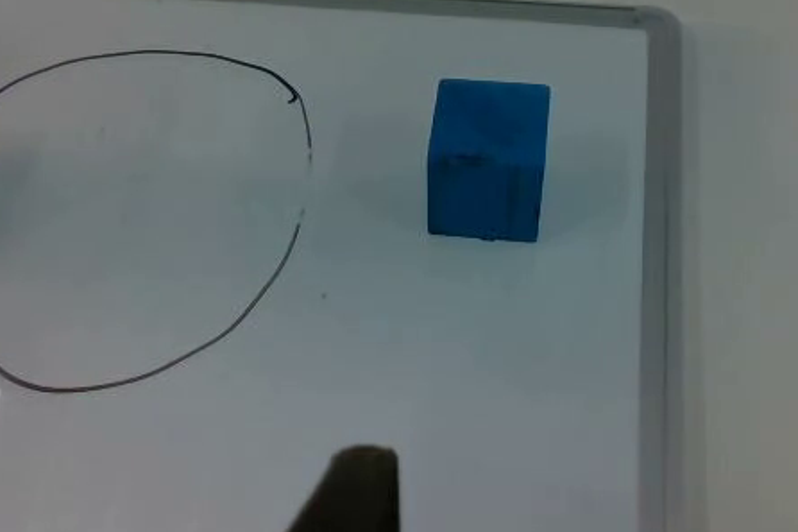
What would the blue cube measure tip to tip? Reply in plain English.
I make the blue cube about 6.8 cm.
